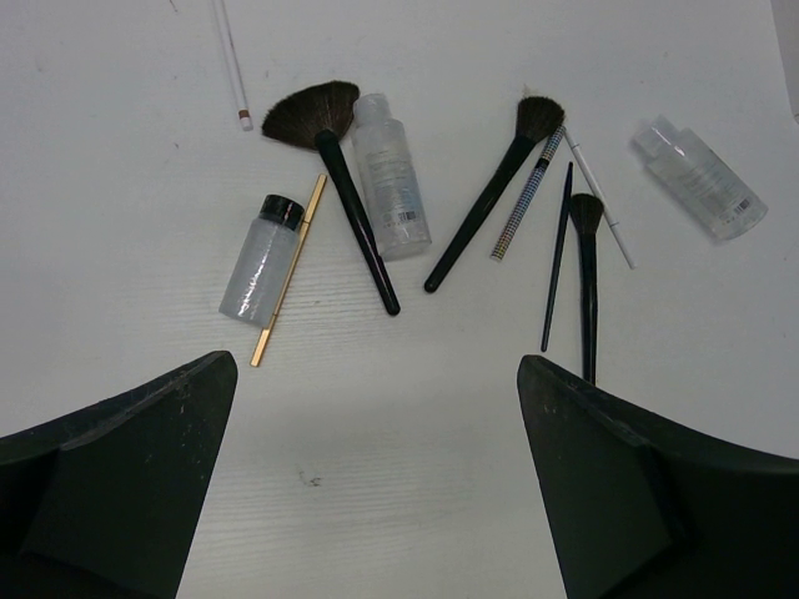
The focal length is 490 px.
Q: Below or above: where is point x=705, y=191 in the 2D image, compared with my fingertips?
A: Above
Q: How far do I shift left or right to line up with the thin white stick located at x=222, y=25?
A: 13.0cm to the left
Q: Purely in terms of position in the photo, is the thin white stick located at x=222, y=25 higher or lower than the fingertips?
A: Higher
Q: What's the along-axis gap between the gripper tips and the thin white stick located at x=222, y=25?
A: Approx. 32.5cm
